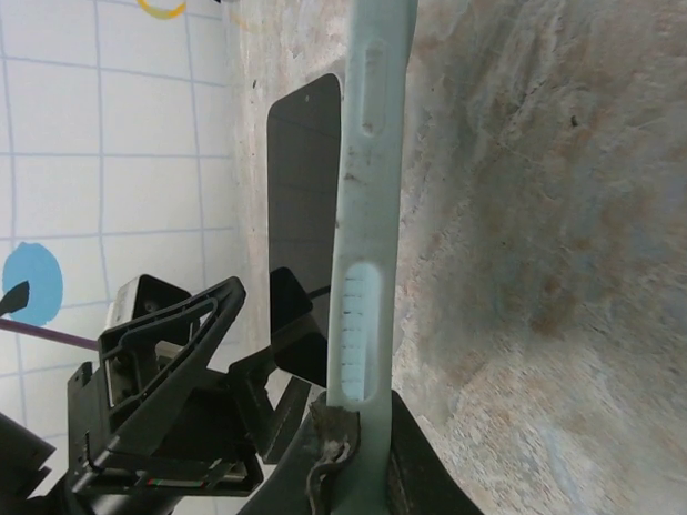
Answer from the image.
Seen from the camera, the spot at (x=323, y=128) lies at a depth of 207 millimeters.
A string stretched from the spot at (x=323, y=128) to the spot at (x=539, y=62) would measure 116 millimeters.
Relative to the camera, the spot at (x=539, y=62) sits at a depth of 108 millimeters.
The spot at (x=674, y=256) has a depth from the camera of 83 millimeters.
